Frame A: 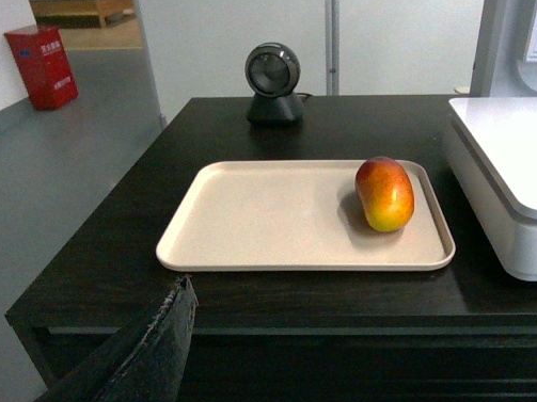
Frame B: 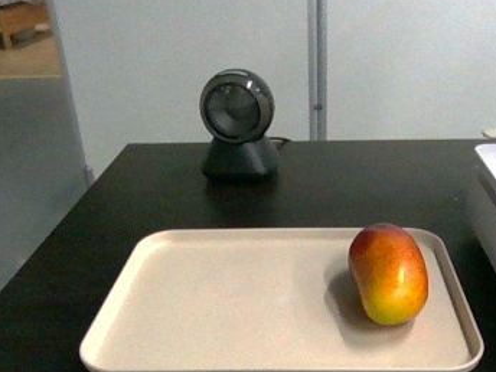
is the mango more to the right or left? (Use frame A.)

right

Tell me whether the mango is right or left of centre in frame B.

right

